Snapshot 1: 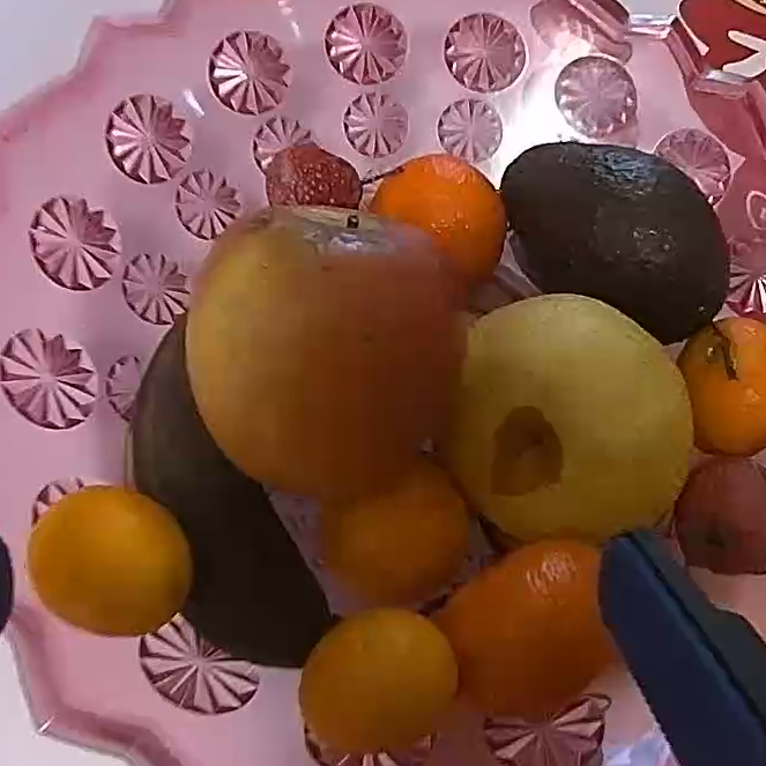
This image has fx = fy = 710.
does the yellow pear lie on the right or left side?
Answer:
Right
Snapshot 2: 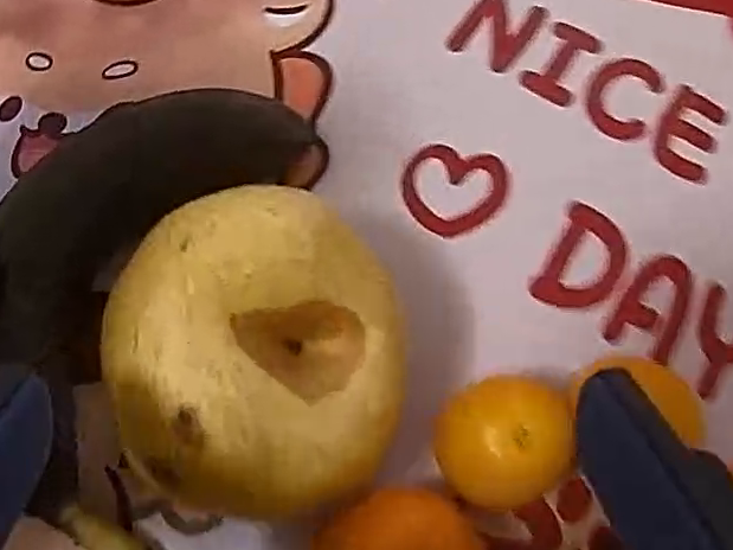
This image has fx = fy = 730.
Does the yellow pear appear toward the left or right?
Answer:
Left
